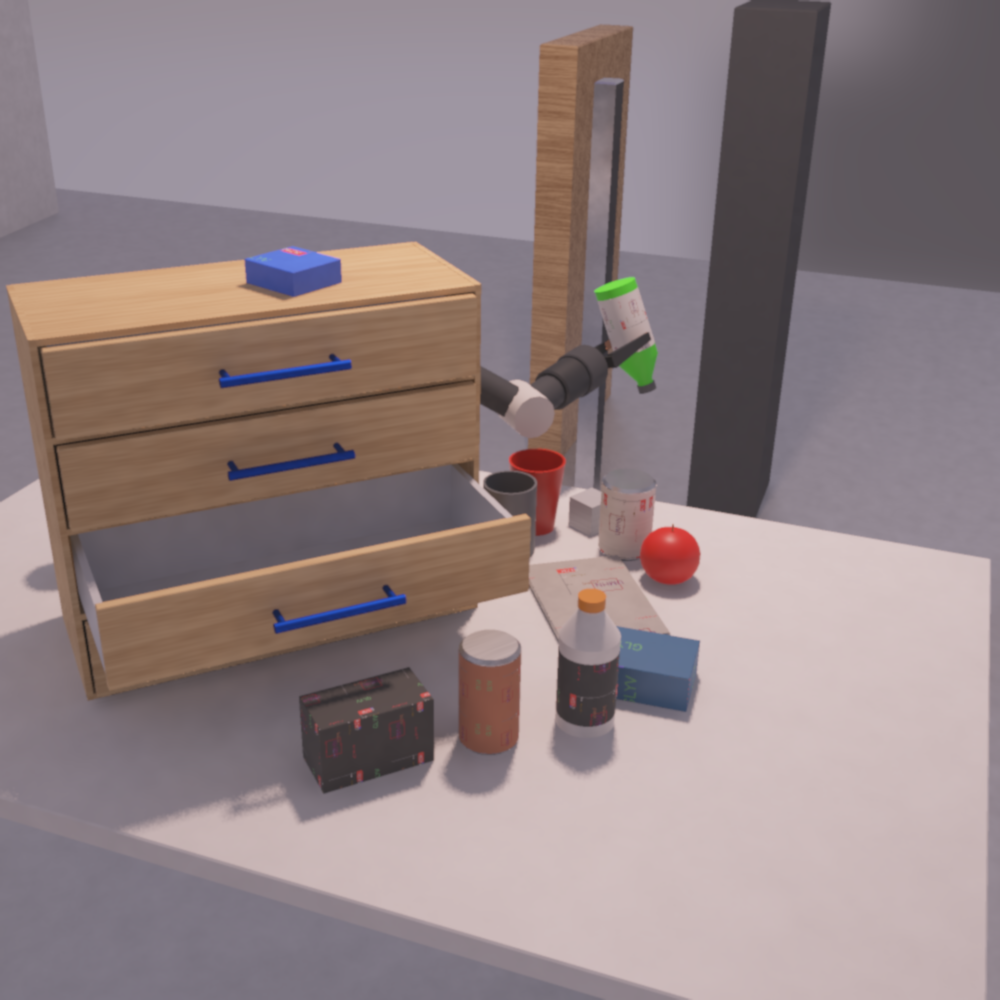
Q1. i need the depth for the block at (585, 511)
[m] Format: JSON
A1. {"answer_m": 1.74}

Q2. Tell me the distance from the viewpoint to the box at (367, 729). [m] Format: JSON
A2. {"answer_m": 1.24}

Q3. how far is it the bottle at (628, 328) to the box at (367, 729)
[m] Format: JSON
A3. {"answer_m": 0.93}

Q4. So how far away from us is the cup at (546, 480) in this picture in m? Format: JSON
A4. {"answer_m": 1.70}

Q5. Quick one: depth of the bottle at (628, 328) in m? Format: JSON
A5. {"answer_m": 1.94}

